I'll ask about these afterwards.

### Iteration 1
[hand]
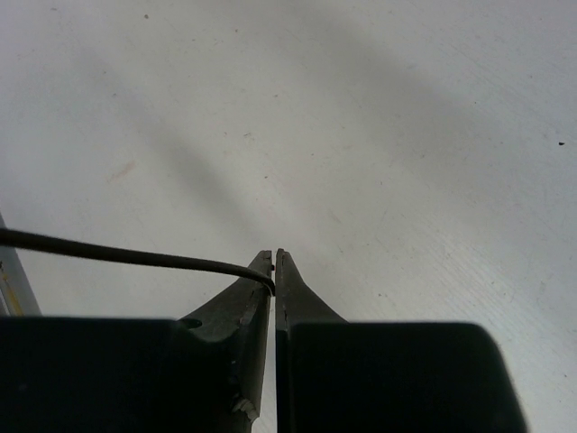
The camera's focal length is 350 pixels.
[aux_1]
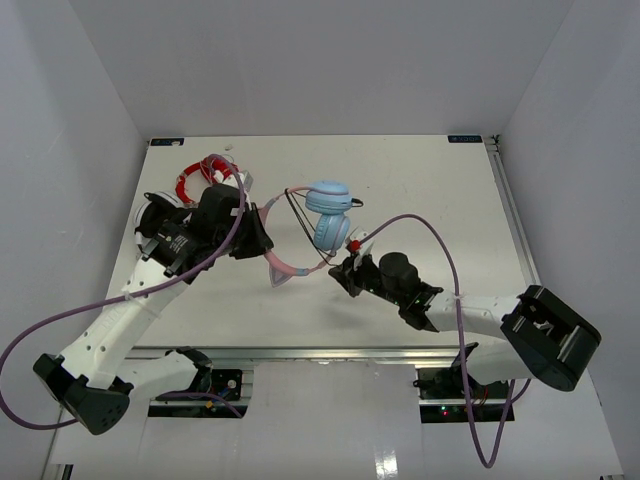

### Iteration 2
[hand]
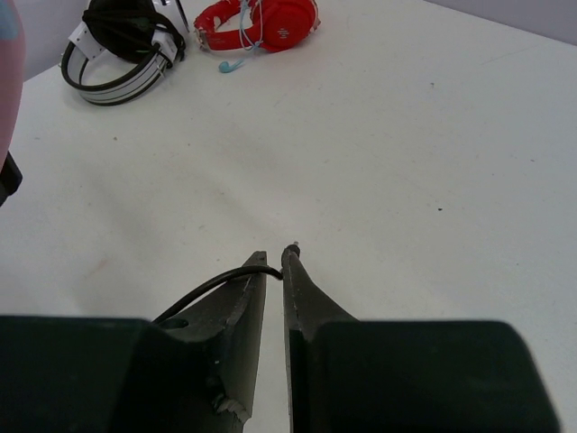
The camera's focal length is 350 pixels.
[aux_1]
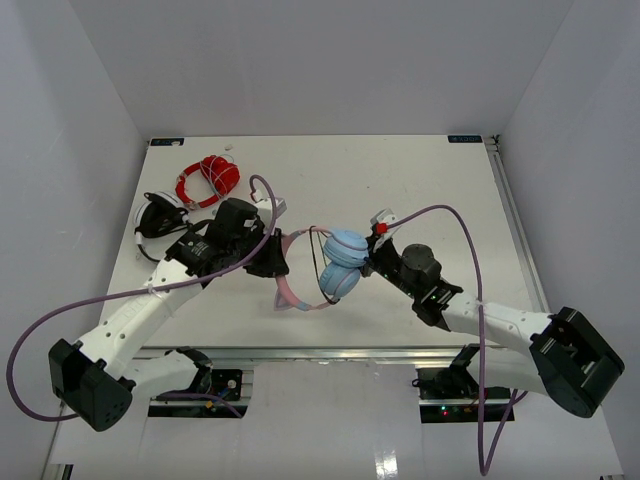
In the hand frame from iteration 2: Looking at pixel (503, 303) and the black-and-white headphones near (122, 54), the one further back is the black-and-white headphones near (122, 54).
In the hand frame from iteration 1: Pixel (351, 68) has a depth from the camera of 30.6 centimeters.
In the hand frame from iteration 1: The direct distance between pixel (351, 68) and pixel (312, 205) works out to 13.5 centimeters.
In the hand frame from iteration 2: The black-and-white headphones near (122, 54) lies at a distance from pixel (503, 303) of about 58.9 centimeters.
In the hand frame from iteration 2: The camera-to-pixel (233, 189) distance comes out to 38.3 centimeters.
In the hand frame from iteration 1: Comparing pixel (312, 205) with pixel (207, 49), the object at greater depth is pixel (207, 49).
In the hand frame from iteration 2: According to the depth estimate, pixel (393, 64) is 46.9 centimeters from the camera.
